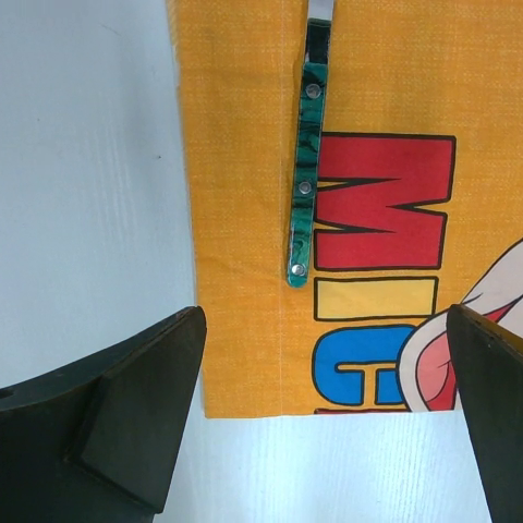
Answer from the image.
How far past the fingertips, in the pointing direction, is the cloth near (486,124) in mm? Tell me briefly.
Roughly 115 mm.
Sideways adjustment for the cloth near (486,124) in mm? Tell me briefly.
Estimate: 83 mm to the right.
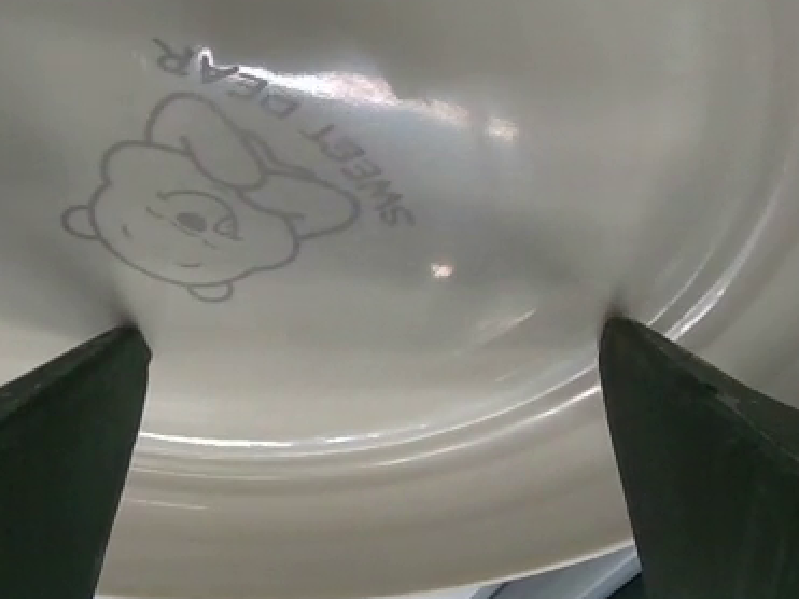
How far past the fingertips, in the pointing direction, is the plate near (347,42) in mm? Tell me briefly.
Roughly 6 mm.
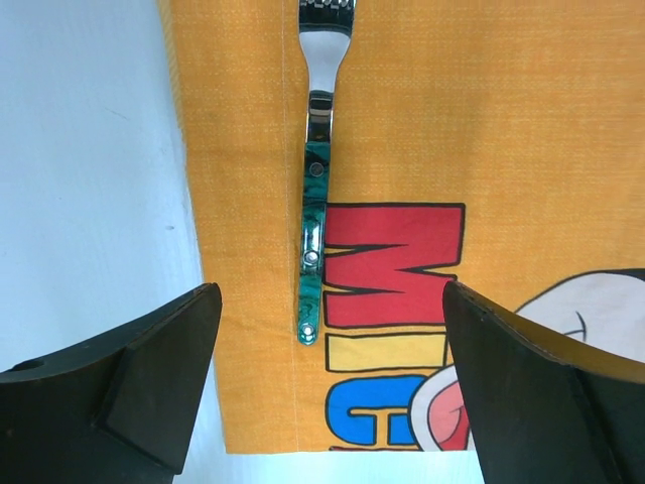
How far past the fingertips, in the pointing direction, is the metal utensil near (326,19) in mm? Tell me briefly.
Roughly 98 mm.
